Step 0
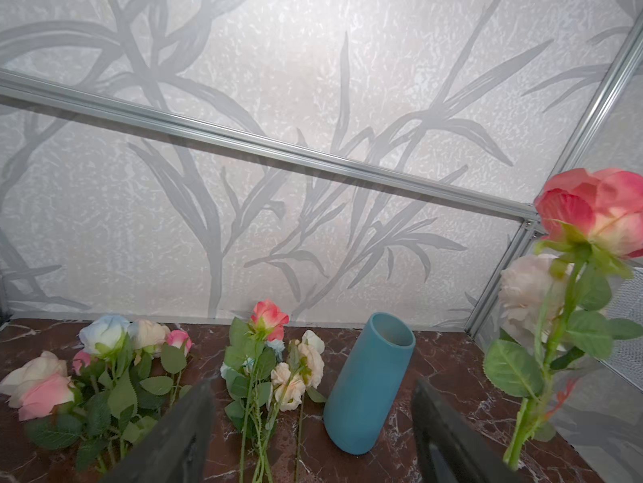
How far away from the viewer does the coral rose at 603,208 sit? 0.202 meters
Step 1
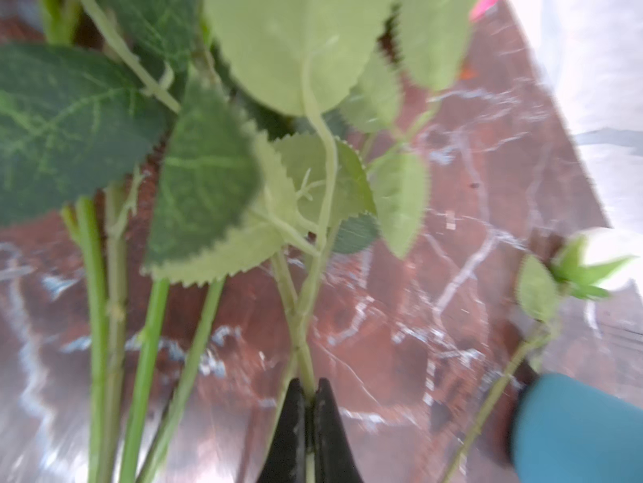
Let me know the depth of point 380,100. 0.111 meters
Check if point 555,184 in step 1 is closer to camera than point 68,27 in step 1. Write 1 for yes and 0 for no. 0
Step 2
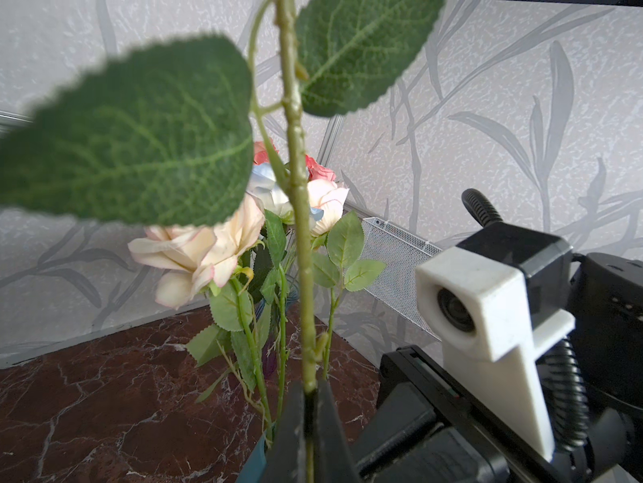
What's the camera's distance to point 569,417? 0.126 meters
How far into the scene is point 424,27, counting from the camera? 0.075 meters
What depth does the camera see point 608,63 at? 0.579 meters
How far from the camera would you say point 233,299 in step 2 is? 0.201 meters
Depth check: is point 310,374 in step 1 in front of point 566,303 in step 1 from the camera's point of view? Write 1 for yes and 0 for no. 1
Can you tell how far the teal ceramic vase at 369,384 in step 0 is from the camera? 0.402 meters
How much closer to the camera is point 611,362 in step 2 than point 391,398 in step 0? 0.281 meters
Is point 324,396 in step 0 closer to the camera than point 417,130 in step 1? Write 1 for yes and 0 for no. 0
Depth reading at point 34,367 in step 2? 0.463 meters
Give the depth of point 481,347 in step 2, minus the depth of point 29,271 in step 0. -0.393 meters
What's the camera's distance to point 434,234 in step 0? 0.735 meters
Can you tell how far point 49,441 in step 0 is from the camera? 0.322 meters
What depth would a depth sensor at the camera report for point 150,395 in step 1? 0.099 meters
